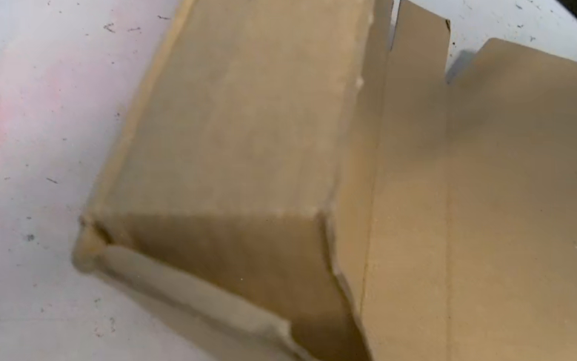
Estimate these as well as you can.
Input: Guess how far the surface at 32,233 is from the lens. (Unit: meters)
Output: 0.216m
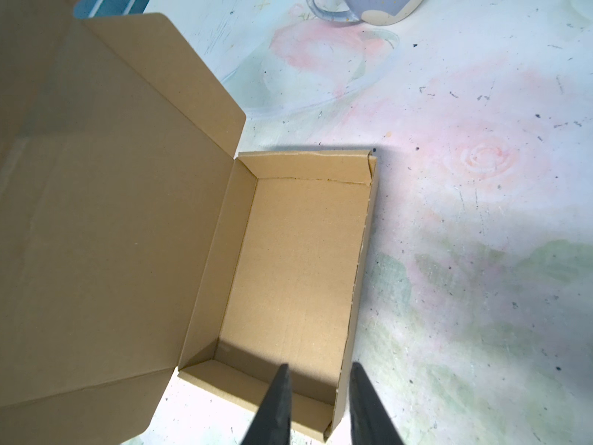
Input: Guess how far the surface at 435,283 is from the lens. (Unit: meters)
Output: 0.195m
